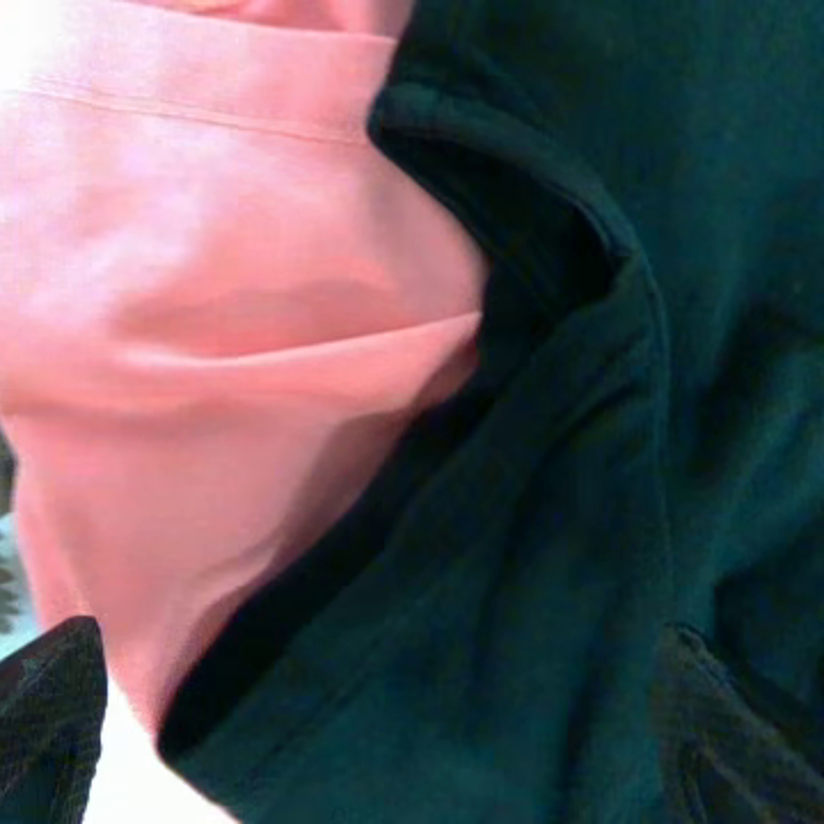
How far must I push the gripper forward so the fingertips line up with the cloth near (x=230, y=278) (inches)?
1.5in
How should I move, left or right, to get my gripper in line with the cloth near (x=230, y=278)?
left
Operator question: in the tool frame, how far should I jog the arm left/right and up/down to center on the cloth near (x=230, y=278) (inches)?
left by 0.9in and up by 1.7in
